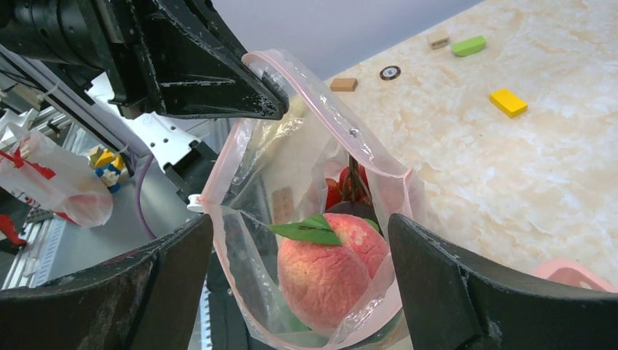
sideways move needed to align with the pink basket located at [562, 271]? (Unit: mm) Looks like 213mm right.
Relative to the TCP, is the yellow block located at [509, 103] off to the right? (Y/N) Y
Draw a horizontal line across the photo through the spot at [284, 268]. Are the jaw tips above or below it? In the photo, the jaw tips are above the spot at [284, 268].
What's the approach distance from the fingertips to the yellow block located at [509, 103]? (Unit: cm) Roughly 29.3cm ahead of the tips.
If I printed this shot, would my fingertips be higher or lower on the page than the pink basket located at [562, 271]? The fingertips are higher in the shot.
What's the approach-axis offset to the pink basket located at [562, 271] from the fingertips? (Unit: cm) 2.5cm in the pointing direction.
